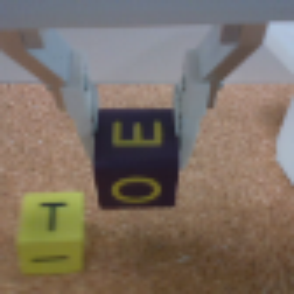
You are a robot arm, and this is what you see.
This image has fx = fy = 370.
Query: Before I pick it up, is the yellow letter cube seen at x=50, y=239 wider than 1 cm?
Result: Yes.
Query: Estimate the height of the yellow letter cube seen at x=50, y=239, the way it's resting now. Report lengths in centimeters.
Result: 3.5
